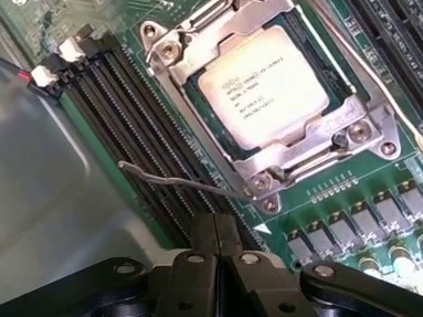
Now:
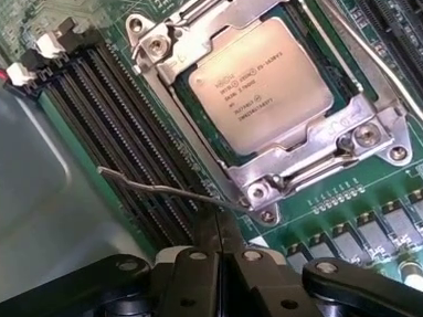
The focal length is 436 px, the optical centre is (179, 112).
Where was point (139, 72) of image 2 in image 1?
[153, 74]
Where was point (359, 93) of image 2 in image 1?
[352, 94]
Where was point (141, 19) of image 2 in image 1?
[155, 25]
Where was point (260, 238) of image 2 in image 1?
[263, 225]
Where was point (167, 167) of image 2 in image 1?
[178, 160]
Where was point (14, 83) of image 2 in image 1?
[38, 84]
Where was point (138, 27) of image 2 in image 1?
[151, 32]
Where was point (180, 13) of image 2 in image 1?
[190, 21]
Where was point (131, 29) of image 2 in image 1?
[145, 34]
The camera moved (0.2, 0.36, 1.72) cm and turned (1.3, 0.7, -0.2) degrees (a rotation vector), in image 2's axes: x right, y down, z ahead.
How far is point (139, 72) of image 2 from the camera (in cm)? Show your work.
Match in image 1: (153, 74)
Lens distortion: small
Corrected for the turn = (153, 74) rotated by (-1.3, -0.7, 0.2) degrees = (148, 84)
Parallax in y = 84 - 72 = 12 px
Pixels from centre = 84 - 112 = -28 px
Depth = (focal length * move down - pixels from centre * move ahead) / parallax = (436 * 0.36 - (-28) * 1.72) / 12 = (156.96 - (-48.16)) / 12 = 205.12 / 12 = 17.1 cm
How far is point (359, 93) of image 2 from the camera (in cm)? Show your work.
Match in image 1: (352, 94)
Lens distortion: small
Corrected for the turn = (352, 94) rotated by (-1.3, -0.7, 0.2) degrees = (346, 105)
Parallax in x = 346 - 359 = -13 px
Pixels from centre = 346 - 179 = 167 px
Depth = (focal length * move right - pixels from centre * move ahead) / parallax = (436 * 0.2 - 167 * 1.72) / (-13) = (87.2 - 287.24) / (-13) = -200.04 / (-13) = 15.4 cm
